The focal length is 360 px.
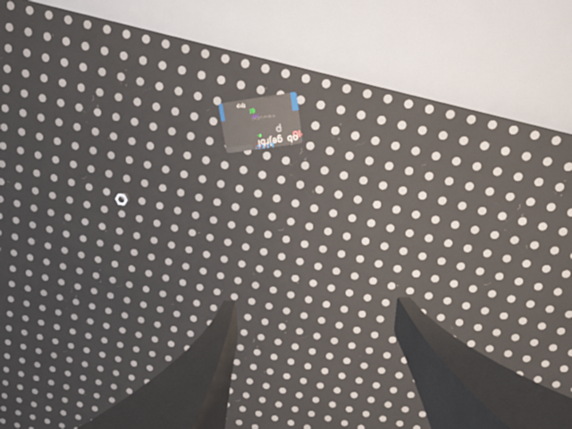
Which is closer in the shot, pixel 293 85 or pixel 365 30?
pixel 293 85

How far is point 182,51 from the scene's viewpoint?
390mm

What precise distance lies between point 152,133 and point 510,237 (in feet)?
1.363

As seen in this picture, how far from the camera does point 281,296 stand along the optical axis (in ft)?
1.452

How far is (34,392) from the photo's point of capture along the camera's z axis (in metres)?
0.511

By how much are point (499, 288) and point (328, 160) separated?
24.3 centimetres

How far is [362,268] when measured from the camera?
0.425 m

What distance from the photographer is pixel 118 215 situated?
440 millimetres

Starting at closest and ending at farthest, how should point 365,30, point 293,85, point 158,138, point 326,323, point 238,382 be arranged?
point 293,85
point 158,138
point 326,323
point 238,382
point 365,30

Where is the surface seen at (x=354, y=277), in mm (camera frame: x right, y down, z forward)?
(80, 74, 428)

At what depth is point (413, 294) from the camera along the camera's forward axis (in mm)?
426

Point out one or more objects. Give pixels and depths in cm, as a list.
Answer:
- card [261,122]: 39.8 cm
- nut [120,200]: 43.2 cm

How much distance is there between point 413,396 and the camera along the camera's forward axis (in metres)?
0.455

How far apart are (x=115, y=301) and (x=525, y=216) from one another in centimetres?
49.5

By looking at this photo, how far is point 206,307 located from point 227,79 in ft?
0.894

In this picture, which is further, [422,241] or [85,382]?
[85,382]

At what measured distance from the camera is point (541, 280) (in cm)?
40.8

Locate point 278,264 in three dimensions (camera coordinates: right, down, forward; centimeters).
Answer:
(-0.9, 5.9, 43.4)
